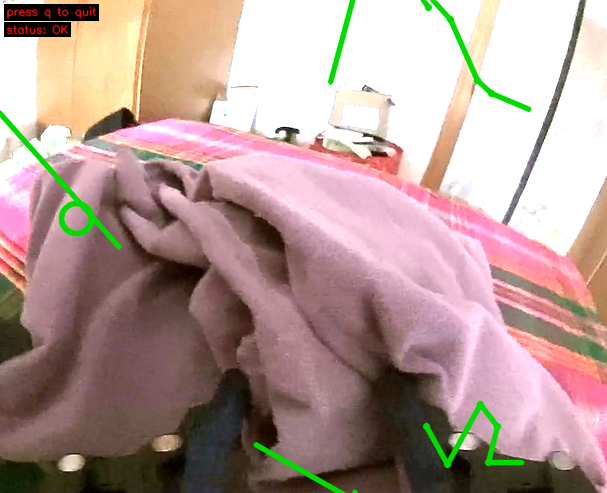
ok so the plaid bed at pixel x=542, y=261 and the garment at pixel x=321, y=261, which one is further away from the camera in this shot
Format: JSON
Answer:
{"value": "plaid bed"}
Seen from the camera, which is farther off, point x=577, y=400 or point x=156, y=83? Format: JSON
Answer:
{"value": "point x=156, y=83"}
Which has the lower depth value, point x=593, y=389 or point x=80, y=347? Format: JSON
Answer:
{"value": "point x=80, y=347"}
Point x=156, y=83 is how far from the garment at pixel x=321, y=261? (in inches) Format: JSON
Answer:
{"value_in": 48.7}
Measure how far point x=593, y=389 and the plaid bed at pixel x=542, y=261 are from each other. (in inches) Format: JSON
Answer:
{"value_in": 9.3}
